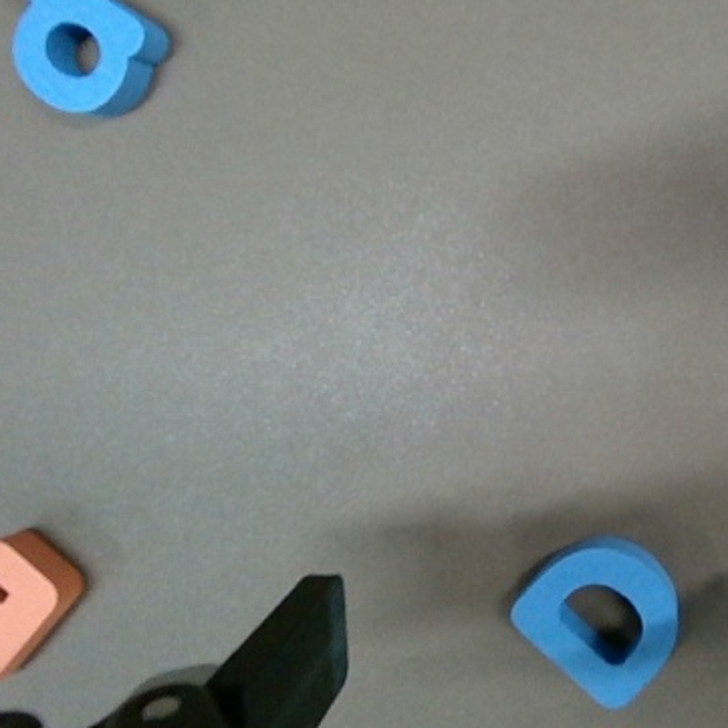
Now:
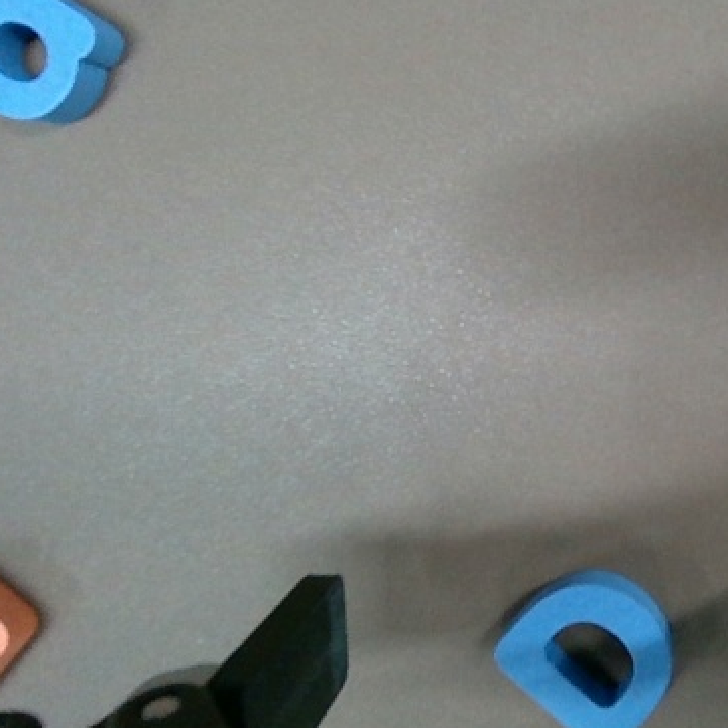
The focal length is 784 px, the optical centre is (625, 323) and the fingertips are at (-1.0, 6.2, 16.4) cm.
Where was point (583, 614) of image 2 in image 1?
[595, 577]
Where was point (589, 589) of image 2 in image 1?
[601, 554]
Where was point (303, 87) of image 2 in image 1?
[335, 82]
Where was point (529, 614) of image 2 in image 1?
[544, 576]
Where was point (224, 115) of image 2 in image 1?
[261, 109]
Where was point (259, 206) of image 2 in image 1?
[293, 193]
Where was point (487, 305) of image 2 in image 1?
[505, 287]
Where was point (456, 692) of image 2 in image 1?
[474, 651]
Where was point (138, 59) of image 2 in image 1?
[182, 56]
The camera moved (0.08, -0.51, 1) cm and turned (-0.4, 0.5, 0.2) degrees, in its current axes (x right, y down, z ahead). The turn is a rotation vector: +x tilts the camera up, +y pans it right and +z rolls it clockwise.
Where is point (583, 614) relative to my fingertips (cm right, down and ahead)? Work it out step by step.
Match in image 1: (595, 577)
Lens distortion: small
Without the rotation = (595, 577) rotated by (0.4, -0.5, -0.2) degrees = (589, 571)
Disparity in y = 571 − 614 = -43 px
Pixels from centre = 571 − 323 = 248 px
Depth = (focal length × move down − pixels from centre × move ahead) ÷ disparity = (784 × (-0.51) − 248 × 1) ÷ (-43) = (-399.84 − 248) ÷ (-43) = -647.84 ÷ (-43) = 15.1 cm
Right of the camera = (x − centre x) × depth ÷ focal length = (583 − 625) × 15.1 ÷ 784 = -0.8 cm
Down from the camera = (y − centre y) × depth ÷ focal length = (614 − 323) × 15.1 ÷ 784 = 5.6 cm
Offset = (right, down, depth) − fingertips = (-0.8, 5.6, 15.1) − (-1.0, 6.2, 16.4) = (0.2, -0.6, -1.3) cm
Between the fingers? yes
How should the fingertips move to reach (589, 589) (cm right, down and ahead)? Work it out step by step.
Match in image 1: (601, 554)
Lens distortion: small
Without the rotation = (601, 554) rotated by (0.4, -0.5, -0.2) degrees = (595, 548)
Disparity in y = 548 − 589 = -41 px
Pixels from centre = 548 − 323 = 225 px
Depth = (focal length × move down − pixels from centre × move ahead) ÷ disparity = (784 × (-0.51) − 225 × 1) ÷ (-41) = (-399.84 − 225) ÷ (-41) = -624.84 ÷ (-41) = 15.2 cm
Right of the camera = (x − centre x) × depth ÷ focal length = (589 − 625) × 15.2 ÷ 784 = -0.7 cm
Down from the camera = (y − centre y) × depth ÷ focal length = (589 − 323) × 15.2 ÷ 784 = 5.2 cm
Offset = (right, down, depth) − fingertips = (-0.7, 5.2, 15.2) − (-1.0, 6.2, 16.4) = (0.3, -1.0, -1.2) cm
Between the fingers? maybe
